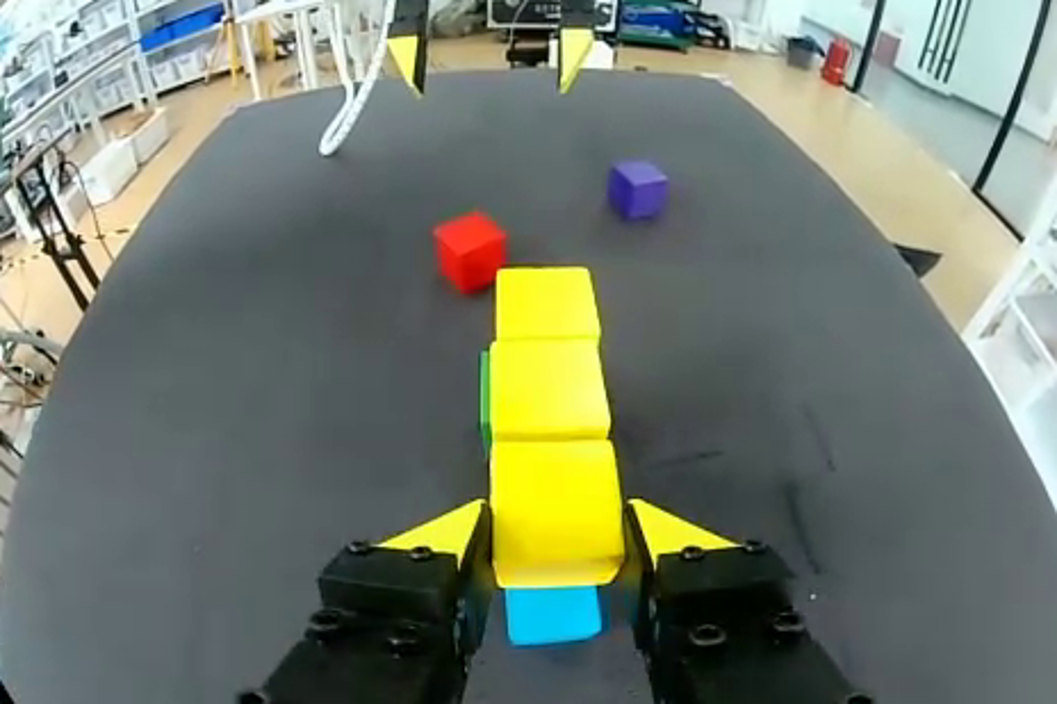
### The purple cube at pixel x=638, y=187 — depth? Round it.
Maybe 31 cm.

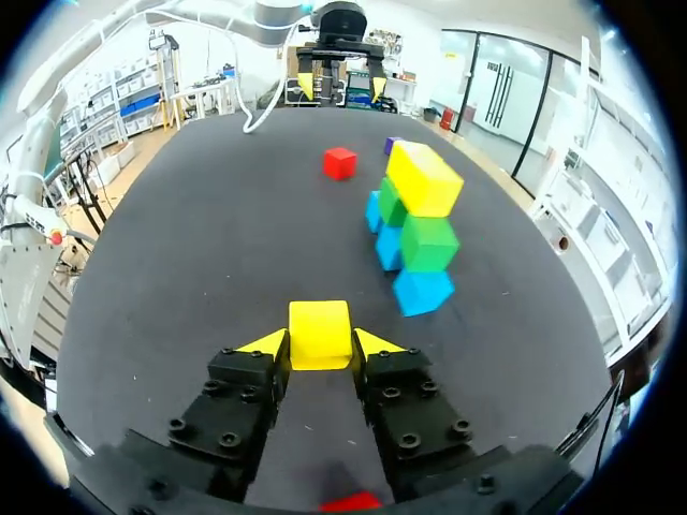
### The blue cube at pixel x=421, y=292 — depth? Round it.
Maybe 14 cm.

